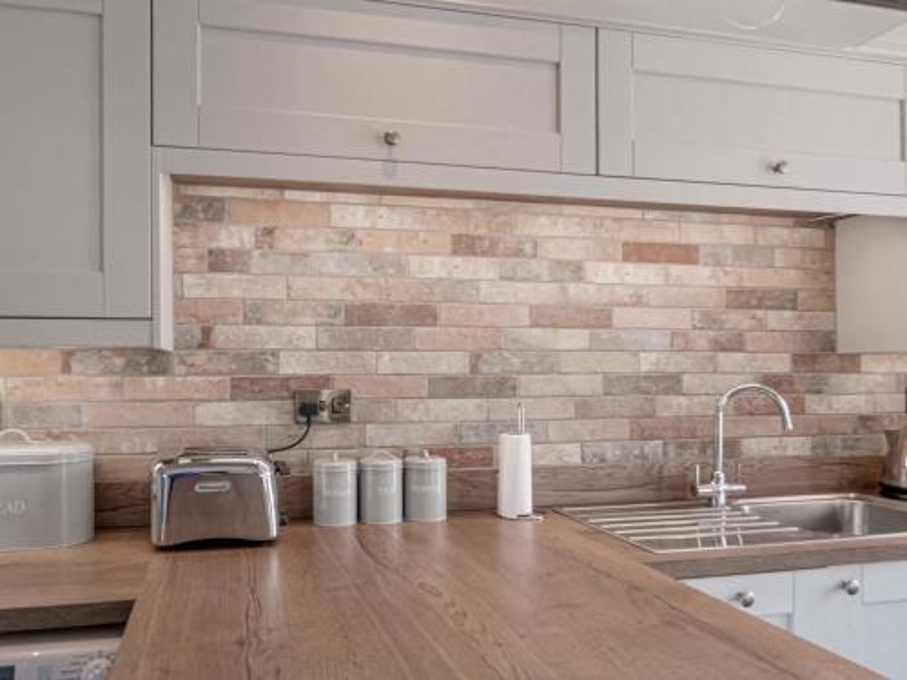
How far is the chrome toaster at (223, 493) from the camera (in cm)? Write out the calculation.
Edges: (150, 498), (280, 498)
Physical size: about 27.6 cm
Size in pixels = 280 - 150 = 130 px
Focal length: about 800 px
Depth = focal length * physical size / size in pixels = 800 * 27.6 / 130 = 169.8 cm
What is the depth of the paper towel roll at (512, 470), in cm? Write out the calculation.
Edges: (515, 433), (515, 518)
Physical size: about 21.5 cm
Size in pixels = 518 - 433 = 85 px
Depth = focal length * physical size / size in pixels = 800 * 21.5 / 85 = 202.4 cm
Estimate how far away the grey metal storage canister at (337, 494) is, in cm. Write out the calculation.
Edges: (335, 452), (335, 527)
Physical size: about 18.0 cm
Size in pixels = 527 - 452 = 75 px
Depth = focal length * physical size / size in pixels = 800 * 18.0 / 75 = 192.0 cm
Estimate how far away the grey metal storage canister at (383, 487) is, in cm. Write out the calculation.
Edges: (381, 451), (380, 524)
Physical size: about 17.8 cm
Size in pixels = sqrt((381 - 380)^2 + (524 - 451)^2) = 73 px
Depth = focal length * physical size / size in pixels = 800 * 17.8 / 73 = 195.1 cm
